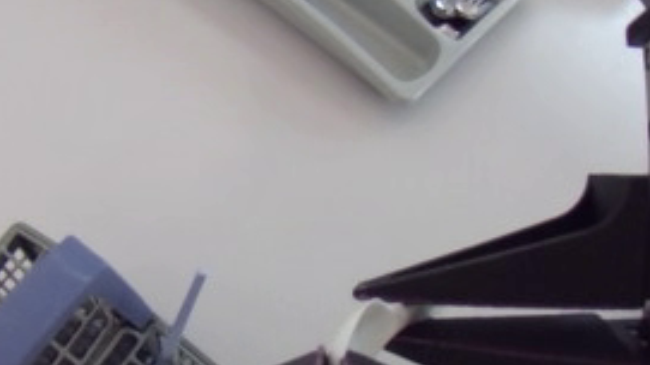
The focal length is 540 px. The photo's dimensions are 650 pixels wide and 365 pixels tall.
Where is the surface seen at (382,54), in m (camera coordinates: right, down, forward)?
(0.053, -0.119, 0.494)

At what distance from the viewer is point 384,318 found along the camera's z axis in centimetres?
13.5

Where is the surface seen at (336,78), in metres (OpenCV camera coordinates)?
(0.010, -0.091, 0.469)

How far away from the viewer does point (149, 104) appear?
41.7 centimetres

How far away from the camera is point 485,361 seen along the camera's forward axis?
0.128 m

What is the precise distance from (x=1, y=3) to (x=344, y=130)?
35.0cm

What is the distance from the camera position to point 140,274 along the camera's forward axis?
1.160 ft

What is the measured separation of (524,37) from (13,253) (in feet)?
1.743

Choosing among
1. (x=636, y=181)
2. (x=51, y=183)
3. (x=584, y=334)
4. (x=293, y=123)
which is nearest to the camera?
(x=636, y=181)

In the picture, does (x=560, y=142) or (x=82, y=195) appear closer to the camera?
(x=82, y=195)

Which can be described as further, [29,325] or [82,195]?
[82,195]

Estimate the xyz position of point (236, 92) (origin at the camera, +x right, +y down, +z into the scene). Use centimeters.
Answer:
(-7.3, -7.4, 44.0)

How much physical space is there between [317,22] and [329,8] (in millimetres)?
77

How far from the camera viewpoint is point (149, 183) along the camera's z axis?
1.266 ft

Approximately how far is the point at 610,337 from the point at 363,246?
0.276 metres

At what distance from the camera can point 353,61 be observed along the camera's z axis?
0.441m

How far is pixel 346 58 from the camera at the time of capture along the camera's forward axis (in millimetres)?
459

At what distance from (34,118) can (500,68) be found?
17.11 inches

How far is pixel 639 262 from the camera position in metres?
0.111

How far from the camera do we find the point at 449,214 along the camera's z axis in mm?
430

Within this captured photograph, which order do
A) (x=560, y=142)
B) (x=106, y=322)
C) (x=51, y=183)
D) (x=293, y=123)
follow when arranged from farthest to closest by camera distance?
1. (x=560, y=142)
2. (x=293, y=123)
3. (x=51, y=183)
4. (x=106, y=322)

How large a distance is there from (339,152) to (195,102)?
123mm

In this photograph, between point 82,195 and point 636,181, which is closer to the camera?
point 636,181
